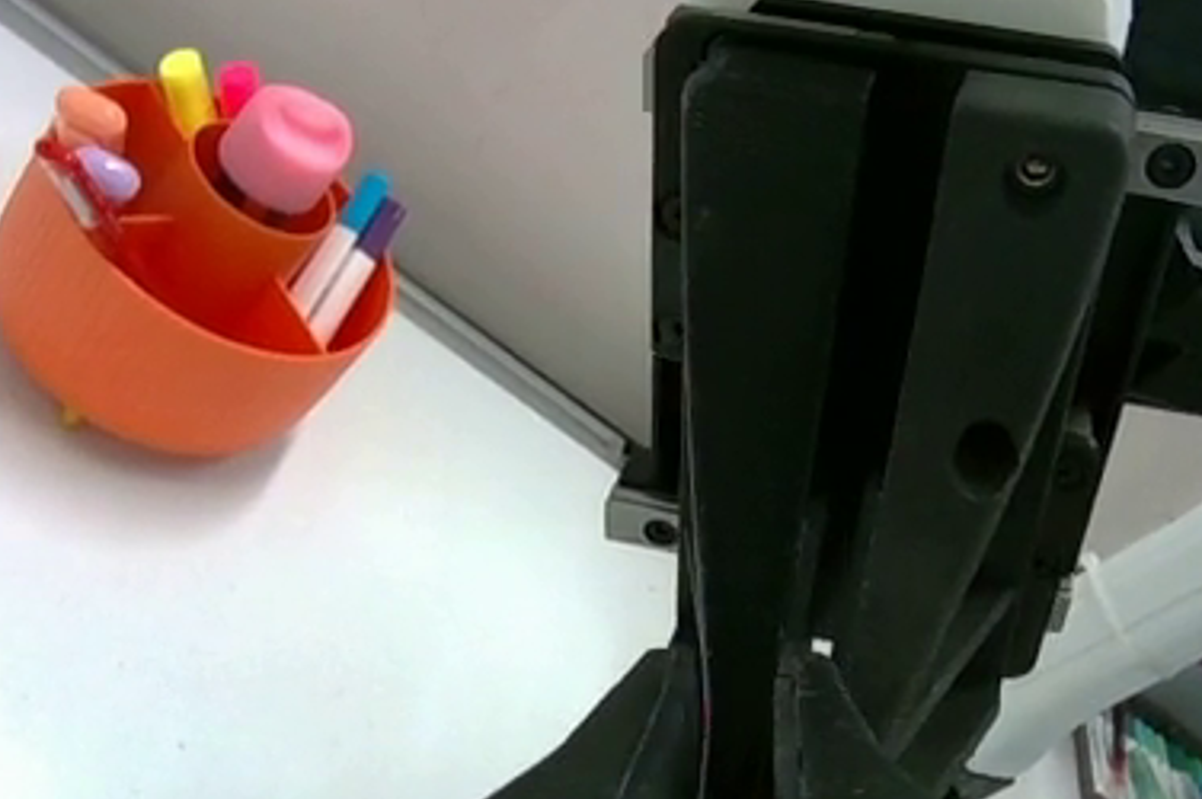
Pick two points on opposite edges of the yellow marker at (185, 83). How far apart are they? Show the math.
Real size ≈ 3.3 cm
Edges: (175, 53), (199, 126)
Apparent size = √((199 - 175)² + (126 - 53)²) = 77 px
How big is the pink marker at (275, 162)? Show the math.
Real size ≈ 5.2 cm
Edges: (246, 206), (319, 97)
Apparent size = √((319 - 246)² + (206 - 97)²) = 131 px
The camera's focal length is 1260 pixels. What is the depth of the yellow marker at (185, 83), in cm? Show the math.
Depth = focal length · real size / apparent size = 1260 · 3.3 / 77 = 54.0 cm
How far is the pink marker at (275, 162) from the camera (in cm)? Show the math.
Depth = focal length · real size / apparent size = 1260 · 5.2 / 131 = 50.0 cm
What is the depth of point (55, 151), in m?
0.43
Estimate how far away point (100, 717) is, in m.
0.47
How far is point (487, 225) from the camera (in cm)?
78.4
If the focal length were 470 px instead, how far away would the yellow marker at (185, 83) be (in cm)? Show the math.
Depth = focal length · real size / apparent size = 470 · 3.3 / 77 = 20.1 cm
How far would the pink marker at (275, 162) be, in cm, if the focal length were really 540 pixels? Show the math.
Depth = focal length · real size / apparent size = 540 · 5.2 / 131 = 21.4 cm
